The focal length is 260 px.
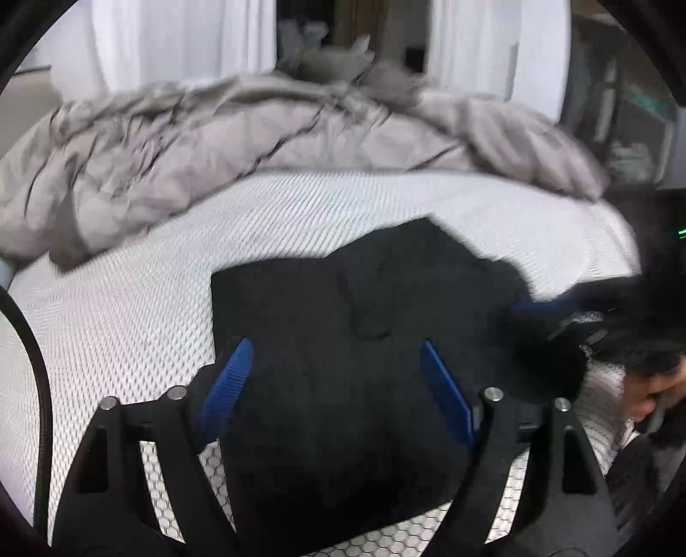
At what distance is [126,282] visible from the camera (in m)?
0.271

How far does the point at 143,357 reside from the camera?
0.194 metres

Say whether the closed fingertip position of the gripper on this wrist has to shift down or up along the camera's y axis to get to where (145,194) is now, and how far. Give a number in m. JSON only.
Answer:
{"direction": "up", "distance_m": 0.175}

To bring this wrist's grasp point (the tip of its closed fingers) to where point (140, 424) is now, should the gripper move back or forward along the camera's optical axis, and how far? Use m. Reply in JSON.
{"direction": "back", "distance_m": 0.077}

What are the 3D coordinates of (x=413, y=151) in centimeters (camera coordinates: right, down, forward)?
(17.1, -26.9, 52.3)

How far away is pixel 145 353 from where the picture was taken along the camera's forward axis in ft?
0.647

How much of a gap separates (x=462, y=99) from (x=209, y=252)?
2.113 ft

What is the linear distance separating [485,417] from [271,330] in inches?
6.29

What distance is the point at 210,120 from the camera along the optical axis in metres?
0.485

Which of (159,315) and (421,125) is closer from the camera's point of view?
(159,315)

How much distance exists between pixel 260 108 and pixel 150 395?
0.585 metres

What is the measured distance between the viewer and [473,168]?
0.557 meters

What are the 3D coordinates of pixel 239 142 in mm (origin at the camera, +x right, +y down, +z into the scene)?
(-197, -268, 466)

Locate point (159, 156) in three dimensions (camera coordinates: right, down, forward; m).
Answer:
(-0.371, -0.245, 0.424)

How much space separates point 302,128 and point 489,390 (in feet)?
1.915

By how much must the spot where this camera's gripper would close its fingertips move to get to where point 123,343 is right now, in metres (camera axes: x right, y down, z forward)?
(-0.221, 0.039, 0.071)

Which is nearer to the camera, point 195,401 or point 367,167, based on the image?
point 195,401

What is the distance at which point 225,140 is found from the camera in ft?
1.488

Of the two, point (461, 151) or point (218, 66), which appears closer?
point (461, 151)

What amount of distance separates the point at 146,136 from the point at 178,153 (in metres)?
0.168

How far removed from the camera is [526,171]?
494 mm

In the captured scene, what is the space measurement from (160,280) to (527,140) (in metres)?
0.775

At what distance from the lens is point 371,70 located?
55.2 cm

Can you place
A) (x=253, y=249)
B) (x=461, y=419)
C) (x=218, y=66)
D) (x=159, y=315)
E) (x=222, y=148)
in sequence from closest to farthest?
1. (x=461, y=419)
2. (x=159, y=315)
3. (x=253, y=249)
4. (x=222, y=148)
5. (x=218, y=66)

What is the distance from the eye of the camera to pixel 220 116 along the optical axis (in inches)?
19.36

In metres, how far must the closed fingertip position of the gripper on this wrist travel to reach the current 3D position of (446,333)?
0.114

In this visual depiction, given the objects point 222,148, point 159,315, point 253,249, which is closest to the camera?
point 159,315
